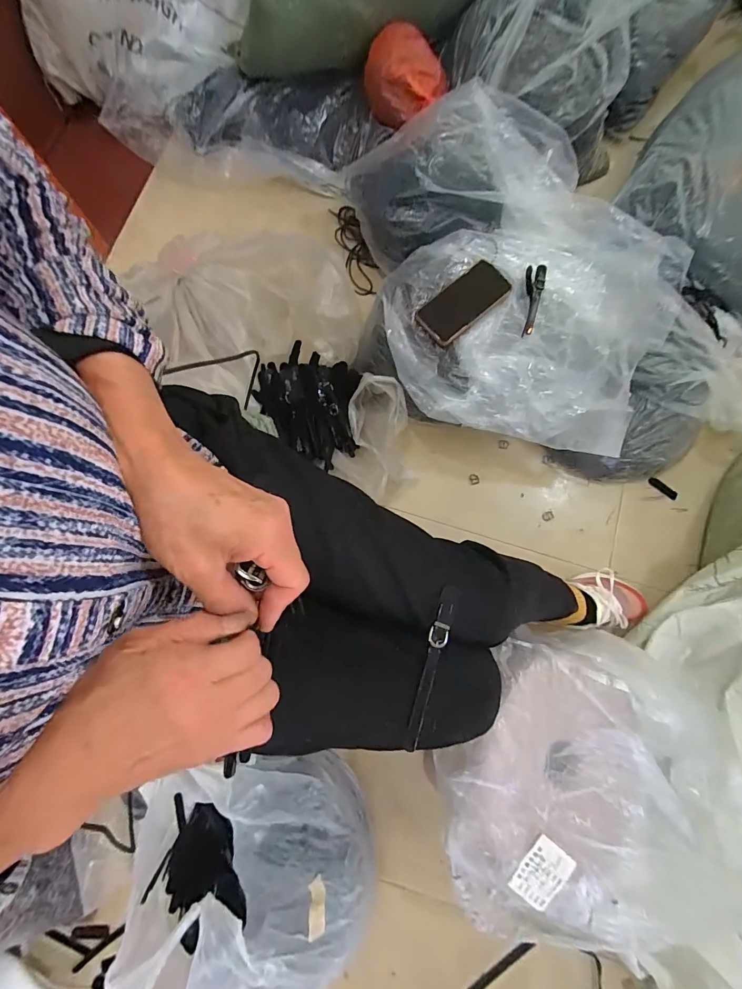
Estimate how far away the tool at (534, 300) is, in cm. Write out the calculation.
Edge pixels: (533, 267), (529, 335)
Real size across the view ≈ 11.8 cm
Size in pixels = √((533 − 529)² + (335 − 267)²) = 68 px
Focal length ≈ 390 px
Depth = focal length × real size / size in pixels = 390 × 11.8 / 68 = 67.7 cm
